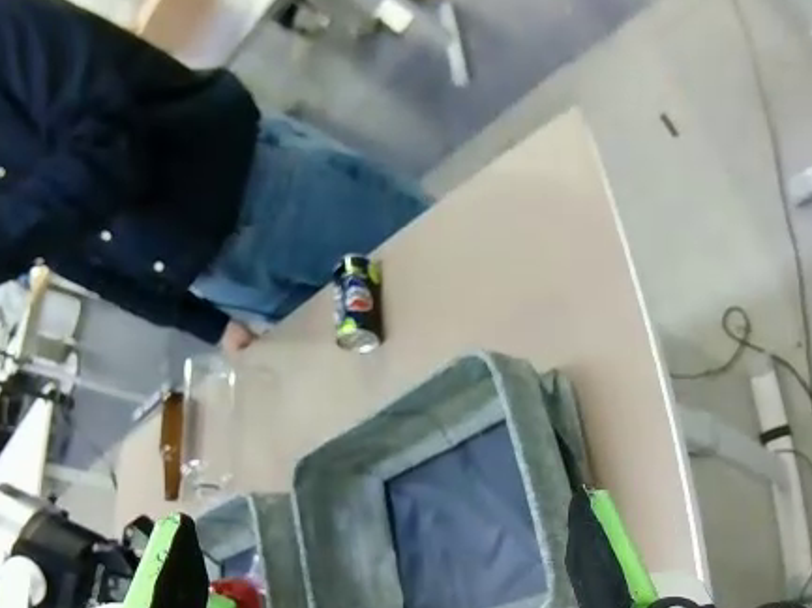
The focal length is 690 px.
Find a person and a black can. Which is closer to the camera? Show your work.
Person: pixel (100, 143), depth: about 72.3 cm
Black can: pixel (357, 303), depth: about 80.9 cm
Compare the depths: 72.3 < 80.9
Closer to the camera: person
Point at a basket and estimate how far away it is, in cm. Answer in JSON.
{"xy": [511, 389], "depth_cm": 51.0}
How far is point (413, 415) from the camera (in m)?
0.643
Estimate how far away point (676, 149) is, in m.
1.520
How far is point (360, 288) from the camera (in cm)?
82.1
